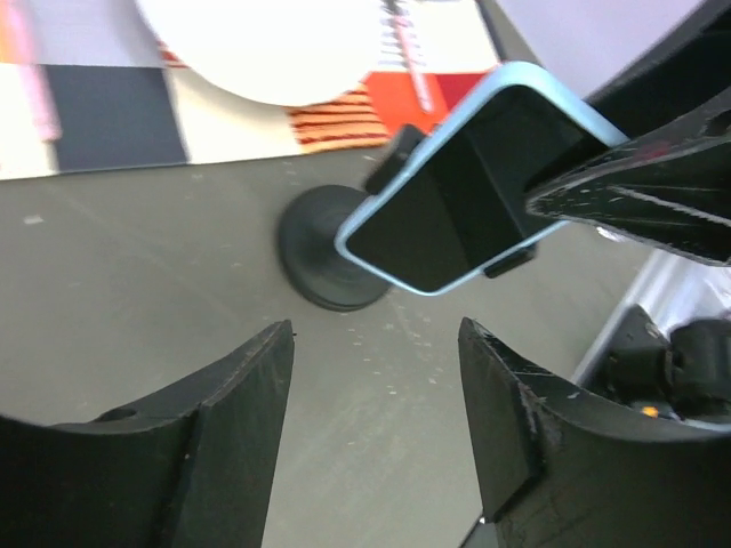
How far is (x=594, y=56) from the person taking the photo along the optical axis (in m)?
0.589

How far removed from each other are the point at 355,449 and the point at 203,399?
0.973 feet

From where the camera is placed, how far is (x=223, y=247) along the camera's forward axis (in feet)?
1.148

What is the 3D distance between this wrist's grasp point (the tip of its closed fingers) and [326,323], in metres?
0.226

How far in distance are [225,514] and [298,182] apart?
1.096 feet

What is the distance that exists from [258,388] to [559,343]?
43.8 cm

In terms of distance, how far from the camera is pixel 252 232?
0.363 m

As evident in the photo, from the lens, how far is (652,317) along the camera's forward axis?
556 mm

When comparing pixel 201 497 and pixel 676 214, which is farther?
pixel 676 214

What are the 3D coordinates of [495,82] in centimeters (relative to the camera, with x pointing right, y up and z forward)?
(4.7, 7.2, 16.7)

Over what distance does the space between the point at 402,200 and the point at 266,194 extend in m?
0.181

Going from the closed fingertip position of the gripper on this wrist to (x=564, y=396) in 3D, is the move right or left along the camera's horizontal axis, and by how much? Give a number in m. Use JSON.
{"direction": "right", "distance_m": 0.035}

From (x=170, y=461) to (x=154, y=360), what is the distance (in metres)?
0.277

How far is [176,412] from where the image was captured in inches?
2.96

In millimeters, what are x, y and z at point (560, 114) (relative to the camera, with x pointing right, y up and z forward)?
(72, 61, 170)

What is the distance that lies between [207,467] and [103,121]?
343mm

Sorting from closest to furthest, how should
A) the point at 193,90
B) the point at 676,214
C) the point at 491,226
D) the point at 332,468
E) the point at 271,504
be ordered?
the point at 676,214 → the point at 491,226 → the point at 271,504 → the point at 332,468 → the point at 193,90

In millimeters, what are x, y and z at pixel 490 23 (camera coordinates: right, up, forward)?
(143, 303, 532)

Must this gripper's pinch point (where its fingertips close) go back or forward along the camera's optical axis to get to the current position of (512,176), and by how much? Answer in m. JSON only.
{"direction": "forward", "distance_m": 0.051}

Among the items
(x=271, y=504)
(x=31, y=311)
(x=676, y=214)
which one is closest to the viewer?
(x=676, y=214)

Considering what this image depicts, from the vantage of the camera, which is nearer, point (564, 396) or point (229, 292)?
point (564, 396)

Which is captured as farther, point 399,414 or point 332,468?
point 399,414

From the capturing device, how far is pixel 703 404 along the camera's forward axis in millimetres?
379

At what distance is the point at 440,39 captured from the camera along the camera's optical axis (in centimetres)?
51.0

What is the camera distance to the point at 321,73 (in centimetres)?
39.4

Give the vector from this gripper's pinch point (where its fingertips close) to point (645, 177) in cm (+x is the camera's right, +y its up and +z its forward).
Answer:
(9.7, 5.4, 0.9)

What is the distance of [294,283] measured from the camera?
36.5cm
